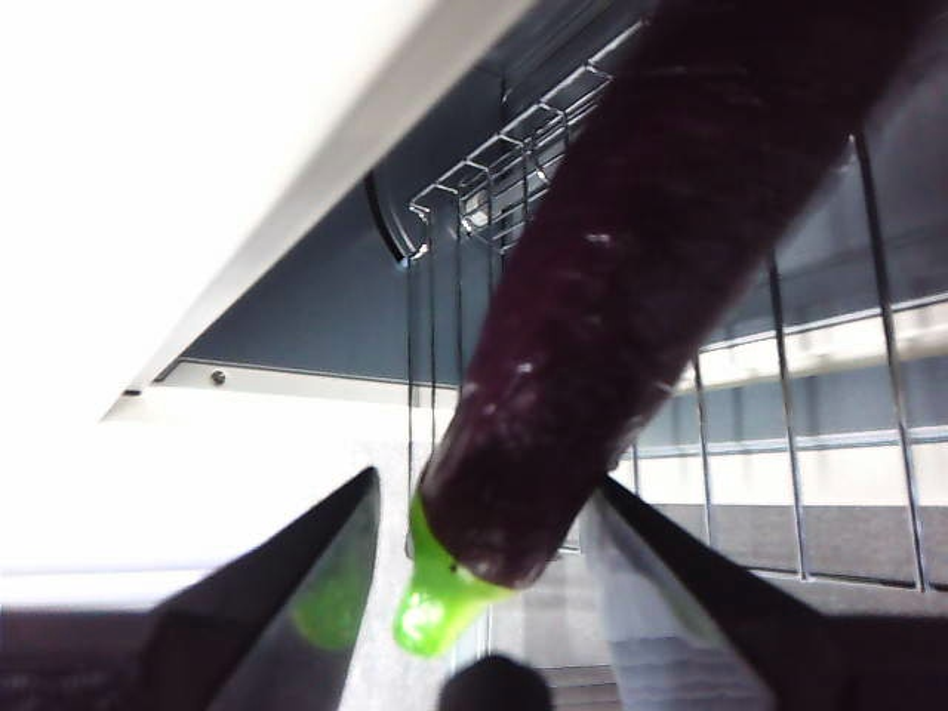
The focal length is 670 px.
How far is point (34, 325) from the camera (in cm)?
17.2
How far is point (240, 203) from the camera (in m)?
0.12
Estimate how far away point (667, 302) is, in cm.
10.0
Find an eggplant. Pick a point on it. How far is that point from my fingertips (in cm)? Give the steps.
Where the fingertips would meet: pixel (485, 482), depth ≈ 13.4 cm
Eggplant: pixel (735, 102), depth ≈ 9.5 cm
Forward = object depth - fingertip depth = 9.5 - 13.4 = -3.9 cm
Right of the fingertips ≈ 3.5 cm
Down from the fingertips ≈ -6.1 cm
Distance = √(forward² + right² + down²) = √((-3.9)² + 3.5² + (-6.1)²) = 8.0 cm
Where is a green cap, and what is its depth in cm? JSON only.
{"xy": [446, 596], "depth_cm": 11.8}
